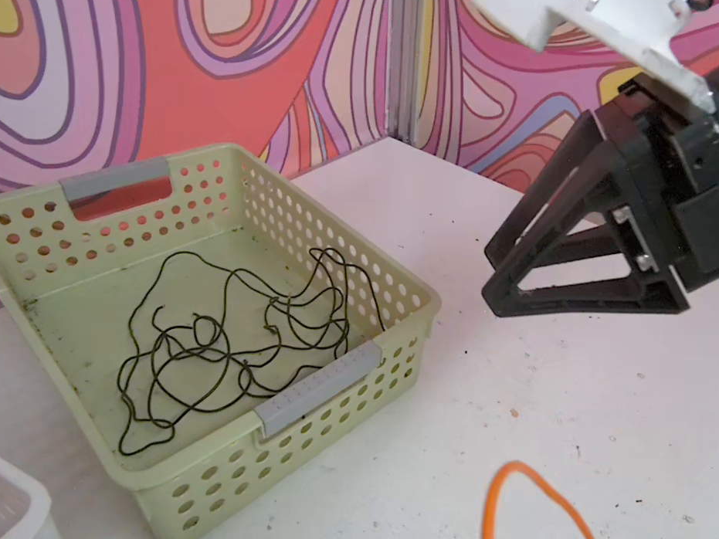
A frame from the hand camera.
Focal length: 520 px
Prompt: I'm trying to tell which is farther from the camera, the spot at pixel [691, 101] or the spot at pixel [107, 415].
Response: From the camera's viewpoint, the farther of the spot at pixel [691, 101] and the spot at pixel [107, 415] is the spot at pixel [107, 415].

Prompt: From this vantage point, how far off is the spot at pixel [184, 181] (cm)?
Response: The depth at the spot at pixel [184, 181] is 52.3 cm.

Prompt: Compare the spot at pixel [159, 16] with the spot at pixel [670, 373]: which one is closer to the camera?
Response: In the comparison between the spot at pixel [159, 16] and the spot at pixel [670, 373], the closer to the camera is the spot at pixel [670, 373].

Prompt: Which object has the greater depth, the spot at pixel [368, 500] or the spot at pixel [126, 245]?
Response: Checking the spot at pixel [368, 500] against the spot at pixel [126, 245], the farther from the camera turns out to be the spot at pixel [126, 245].

